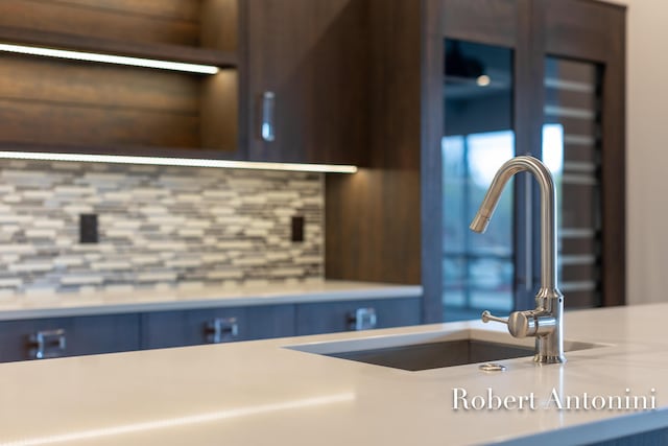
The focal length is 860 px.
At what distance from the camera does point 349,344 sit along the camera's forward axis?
6.56 ft

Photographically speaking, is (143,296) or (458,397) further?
(143,296)

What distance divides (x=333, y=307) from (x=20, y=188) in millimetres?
1335

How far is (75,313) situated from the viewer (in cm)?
293

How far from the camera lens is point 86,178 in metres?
3.58

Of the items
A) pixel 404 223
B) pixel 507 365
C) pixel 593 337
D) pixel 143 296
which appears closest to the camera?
pixel 507 365

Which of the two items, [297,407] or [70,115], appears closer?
[297,407]

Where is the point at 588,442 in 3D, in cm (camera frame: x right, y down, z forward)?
(34, 29, 116)

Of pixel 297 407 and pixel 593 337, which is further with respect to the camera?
pixel 593 337

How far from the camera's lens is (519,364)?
5.49 feet

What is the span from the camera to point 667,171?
4.52 meters

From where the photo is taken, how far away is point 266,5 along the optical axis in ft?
12.1

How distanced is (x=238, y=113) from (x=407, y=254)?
3.20 feet

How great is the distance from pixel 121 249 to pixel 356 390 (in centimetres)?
247

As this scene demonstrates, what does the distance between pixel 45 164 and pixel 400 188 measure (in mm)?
1525

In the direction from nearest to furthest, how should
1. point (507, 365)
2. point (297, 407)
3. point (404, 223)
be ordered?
point (297, 407) → point (507, 365) → point (404, 223)

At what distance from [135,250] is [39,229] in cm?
41

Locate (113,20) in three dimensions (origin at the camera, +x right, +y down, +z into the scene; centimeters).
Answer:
(-93, -85, 365)

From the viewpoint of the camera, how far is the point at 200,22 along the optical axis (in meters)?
3.89

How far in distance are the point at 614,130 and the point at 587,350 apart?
10.2 feet

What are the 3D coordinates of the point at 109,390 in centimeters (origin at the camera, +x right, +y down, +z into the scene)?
(-36, 27, 140)

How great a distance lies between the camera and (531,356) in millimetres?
1859

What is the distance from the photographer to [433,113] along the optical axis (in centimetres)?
386
